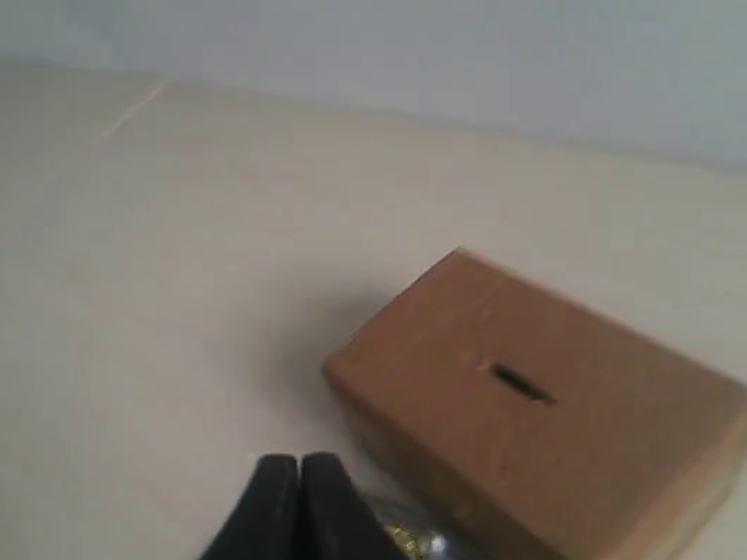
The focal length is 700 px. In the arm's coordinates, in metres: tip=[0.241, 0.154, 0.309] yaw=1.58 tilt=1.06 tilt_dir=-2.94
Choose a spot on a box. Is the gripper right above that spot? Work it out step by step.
Box: pixel (550, 426)
Spot straight below the gripper: below the image
Gap right in the image ≈ 0.064 m
Gap up in the image ≈ 0.134 m
Image right, in the arm's axes = (cos(yaw), sin(yaw)) = (cos(1.58), sin(1.58)) = (-0.009, 1.000)
Image up, in the arm's axes = (-sin(yaw), cos(yaw)) = (-1.000, -0.009)
Move = gap right · image right + gap up · image up = 0.064 · (-0.009, 1.000) + 0.134 · (-1.000, -0.009) = (-0.135, 0.063) m
Goal = tip + move = (0.241, 0.154) + (-0.135, 0.063) = (0.106, 0.217) m
Distance to move = √((-0.135)² + 0.063²) = 0.149 m
Lined up (within 0.02 m)? 0.149 ≥ 0.02, so no
